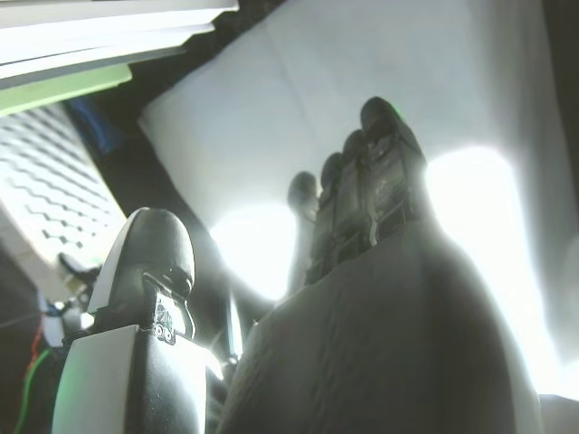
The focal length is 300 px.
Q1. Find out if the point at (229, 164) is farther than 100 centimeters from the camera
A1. no

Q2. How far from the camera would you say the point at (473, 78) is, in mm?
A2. The camera is 242 millimeters from the point at (473, 78).

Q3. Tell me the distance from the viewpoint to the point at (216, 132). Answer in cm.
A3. Around 41.8 centimeters.

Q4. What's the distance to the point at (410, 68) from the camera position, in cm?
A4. The camera is 26.3 centimeters from the point at (410, 68).

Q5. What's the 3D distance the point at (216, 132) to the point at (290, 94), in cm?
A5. Just about 13.8 centimeters.

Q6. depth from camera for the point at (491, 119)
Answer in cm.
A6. Roughly 25.3 centimeters.

